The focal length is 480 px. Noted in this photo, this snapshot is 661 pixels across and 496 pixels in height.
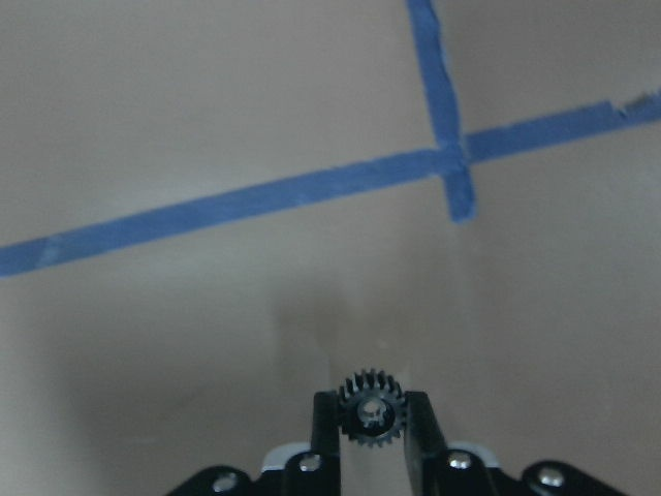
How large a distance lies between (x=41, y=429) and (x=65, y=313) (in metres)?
0.045

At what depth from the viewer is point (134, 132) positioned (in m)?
0.156

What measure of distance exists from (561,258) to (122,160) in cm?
15.2

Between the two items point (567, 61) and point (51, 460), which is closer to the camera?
point (567, 61)

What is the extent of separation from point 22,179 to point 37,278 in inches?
1.33

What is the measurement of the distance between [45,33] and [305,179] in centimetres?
9.3

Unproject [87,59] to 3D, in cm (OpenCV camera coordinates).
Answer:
(-7.8, -6.1, 15.2)

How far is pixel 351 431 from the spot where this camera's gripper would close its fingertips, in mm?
26

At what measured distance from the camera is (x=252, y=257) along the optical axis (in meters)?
0.164

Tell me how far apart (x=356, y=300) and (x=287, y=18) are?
0.311ft

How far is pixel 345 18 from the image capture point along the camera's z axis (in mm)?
151

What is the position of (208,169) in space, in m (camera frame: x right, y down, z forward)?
(-0.041, -0.026, 0.159)

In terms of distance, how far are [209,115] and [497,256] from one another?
0.108 metres

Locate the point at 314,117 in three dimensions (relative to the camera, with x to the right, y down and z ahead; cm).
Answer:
(-0.6, -4.3, 15.6)

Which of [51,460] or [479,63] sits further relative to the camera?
[51,460]

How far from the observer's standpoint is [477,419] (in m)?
0.175

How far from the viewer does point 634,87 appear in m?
0.157

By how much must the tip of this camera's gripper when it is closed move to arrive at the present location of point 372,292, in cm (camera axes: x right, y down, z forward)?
(0.1, -4.2, 0.6)

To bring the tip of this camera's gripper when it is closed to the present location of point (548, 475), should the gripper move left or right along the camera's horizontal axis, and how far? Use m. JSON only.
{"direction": "right", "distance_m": 0.035}

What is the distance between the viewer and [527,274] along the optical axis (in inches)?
6.56

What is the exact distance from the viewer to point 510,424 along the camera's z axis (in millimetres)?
176

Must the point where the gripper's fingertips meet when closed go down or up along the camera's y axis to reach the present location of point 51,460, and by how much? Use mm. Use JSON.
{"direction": "down", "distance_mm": 20}

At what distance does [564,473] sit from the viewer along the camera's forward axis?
106 mm

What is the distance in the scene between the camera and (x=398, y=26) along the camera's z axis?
0.499 ft
